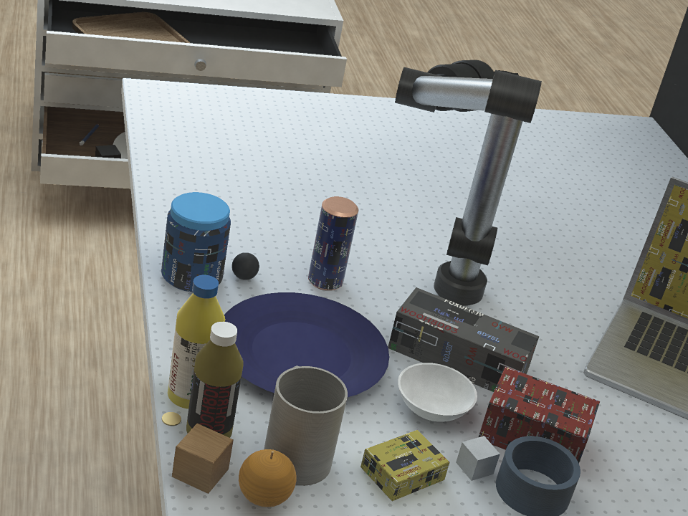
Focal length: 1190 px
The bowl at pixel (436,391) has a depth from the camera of 158 centimetres.
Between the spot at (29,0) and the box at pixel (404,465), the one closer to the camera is the box at pixel (404,465).
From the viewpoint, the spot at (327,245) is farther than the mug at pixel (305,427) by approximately 35 centimetres.
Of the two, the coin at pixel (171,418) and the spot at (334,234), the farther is the spot at (334,234).
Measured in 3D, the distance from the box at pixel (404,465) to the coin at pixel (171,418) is 29 centimetres.
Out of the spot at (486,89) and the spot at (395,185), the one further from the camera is the spot at (395,185).
